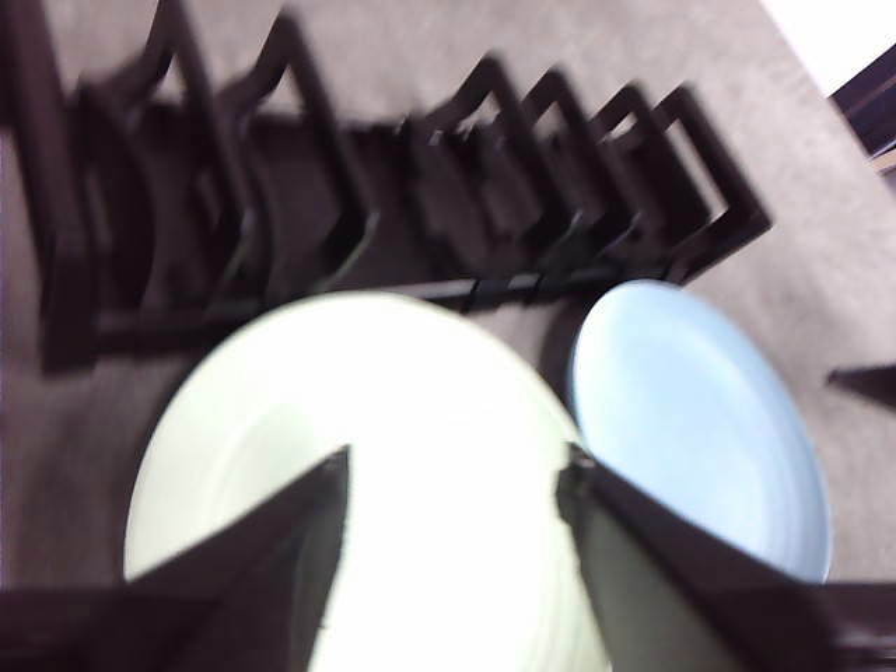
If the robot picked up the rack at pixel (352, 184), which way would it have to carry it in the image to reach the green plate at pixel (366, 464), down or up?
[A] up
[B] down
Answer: B
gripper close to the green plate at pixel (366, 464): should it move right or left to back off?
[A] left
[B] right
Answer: B
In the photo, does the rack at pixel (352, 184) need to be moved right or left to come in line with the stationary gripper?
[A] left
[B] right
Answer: B
